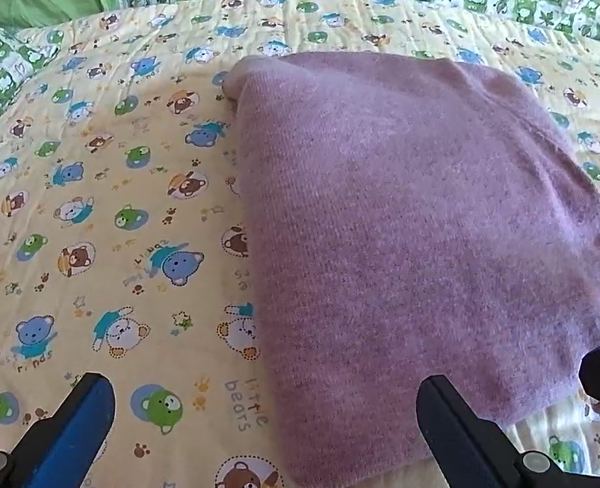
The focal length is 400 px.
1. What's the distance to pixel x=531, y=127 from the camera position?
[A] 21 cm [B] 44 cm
[A] 21 cm
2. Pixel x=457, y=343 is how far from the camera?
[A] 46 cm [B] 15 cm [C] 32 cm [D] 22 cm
[B] 15 cm
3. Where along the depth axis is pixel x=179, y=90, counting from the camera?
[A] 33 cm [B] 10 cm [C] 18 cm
[A] 33 cm
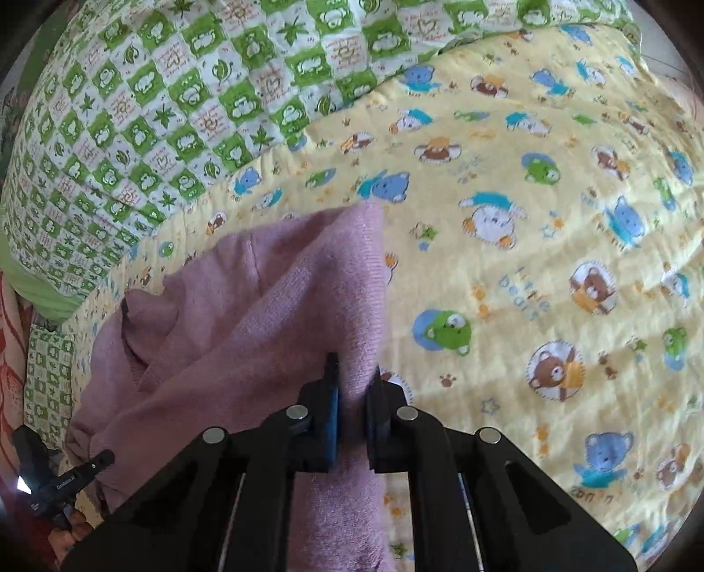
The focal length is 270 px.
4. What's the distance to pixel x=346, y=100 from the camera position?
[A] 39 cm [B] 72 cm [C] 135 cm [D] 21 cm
[D] 21 cm
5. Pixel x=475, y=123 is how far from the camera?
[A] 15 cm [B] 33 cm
[A] 15 cm
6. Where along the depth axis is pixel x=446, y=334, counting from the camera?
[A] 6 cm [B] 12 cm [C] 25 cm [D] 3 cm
[B] 12 cm
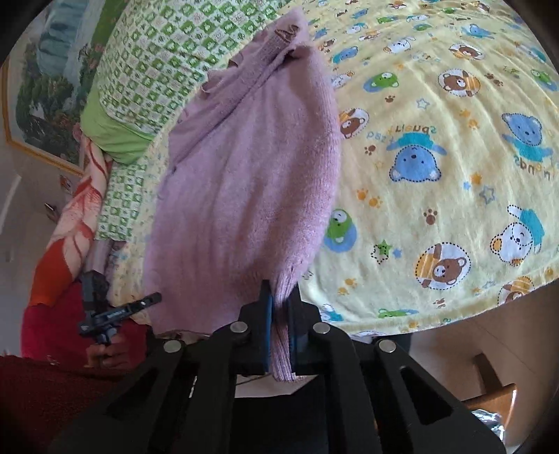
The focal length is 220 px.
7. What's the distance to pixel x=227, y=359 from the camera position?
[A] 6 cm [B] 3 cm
[A] 6 cm
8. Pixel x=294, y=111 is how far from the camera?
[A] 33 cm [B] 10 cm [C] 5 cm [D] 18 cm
[D] 18 cm
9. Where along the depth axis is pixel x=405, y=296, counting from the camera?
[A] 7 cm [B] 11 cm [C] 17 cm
[B] 11 cm
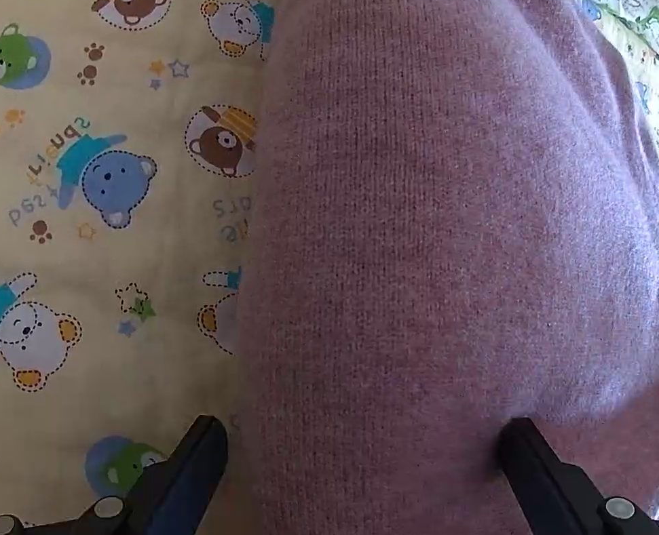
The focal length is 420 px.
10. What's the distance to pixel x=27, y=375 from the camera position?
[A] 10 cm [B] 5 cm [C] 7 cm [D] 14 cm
[A] 10 cm
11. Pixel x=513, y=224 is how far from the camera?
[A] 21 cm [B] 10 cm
[B] 10 cm
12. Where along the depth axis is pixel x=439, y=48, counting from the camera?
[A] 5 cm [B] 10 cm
[B] 10 cm
